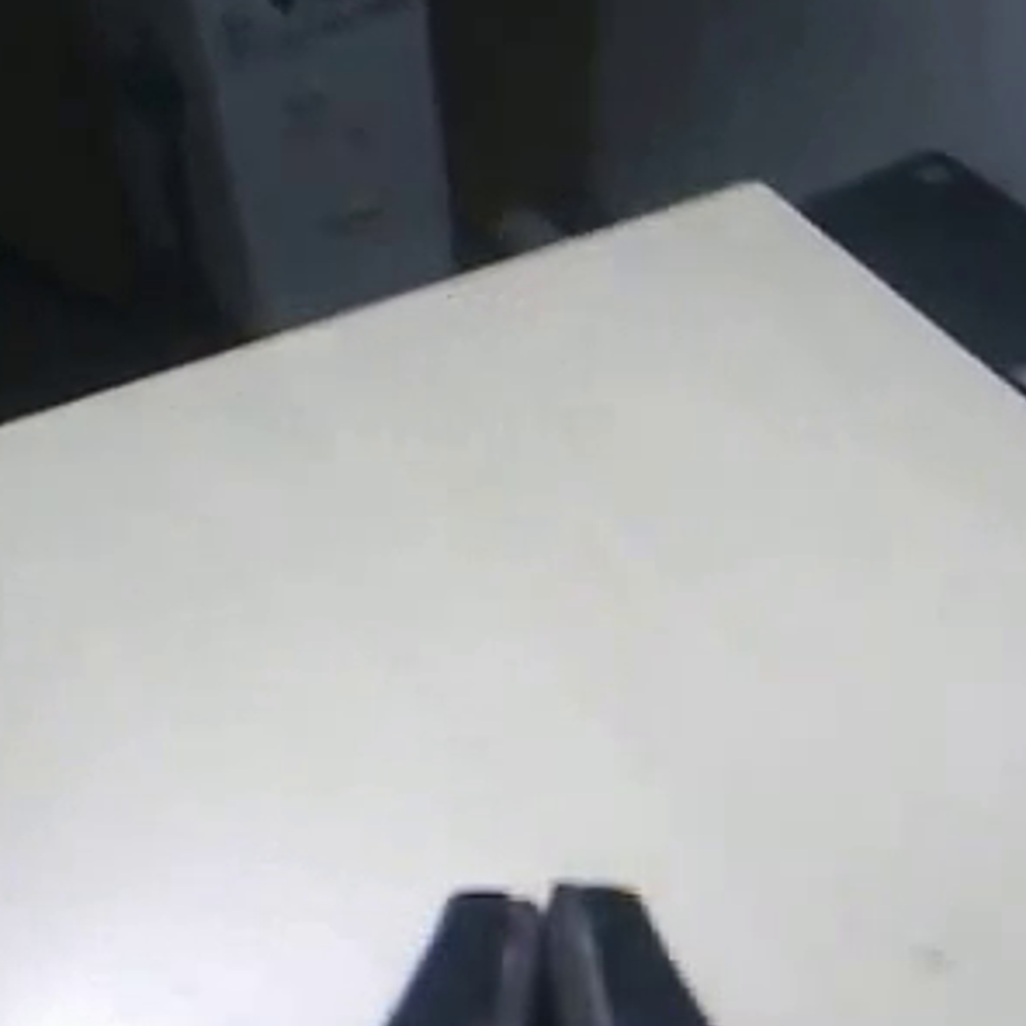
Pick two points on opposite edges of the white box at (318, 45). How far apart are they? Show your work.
True span ≈ 21.9 cm
Edge pixels: (192, 66), (428, 28)
Apparent span = √((428 - 192)² + (66 - 28)²) = 239 px
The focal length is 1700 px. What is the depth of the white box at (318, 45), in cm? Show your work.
Distance from the camera = focal length × true span / apparent span = 1700 × 21.9 / 239 = 155.8 cm
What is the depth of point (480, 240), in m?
1.905
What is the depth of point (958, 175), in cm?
123.8
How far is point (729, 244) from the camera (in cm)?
83.1
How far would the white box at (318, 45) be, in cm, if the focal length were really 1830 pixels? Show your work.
Distance from the camera = focal length × true span / apparent span = 1830 × 21.9 / 239 = 167.7 cm
